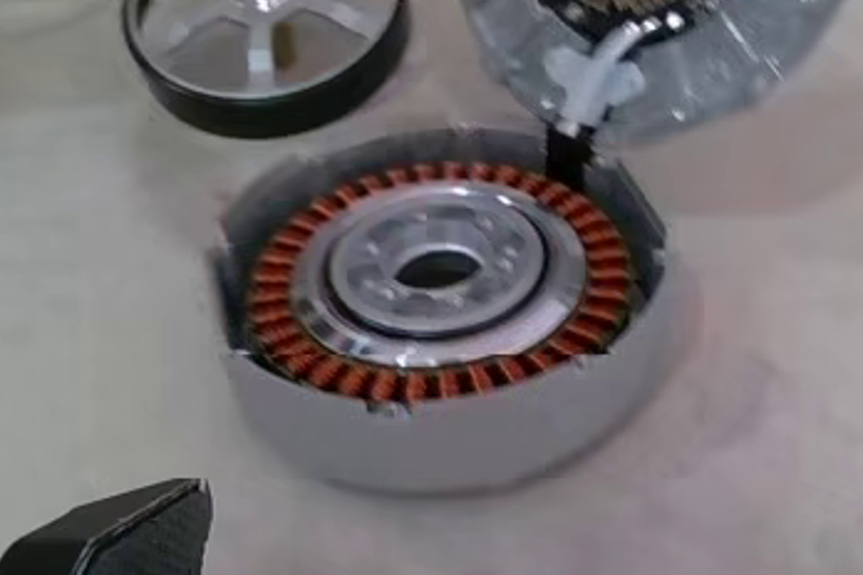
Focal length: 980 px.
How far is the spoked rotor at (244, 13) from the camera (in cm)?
29.1
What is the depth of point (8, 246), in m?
0.27
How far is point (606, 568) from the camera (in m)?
0.18
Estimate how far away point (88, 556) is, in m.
0.08
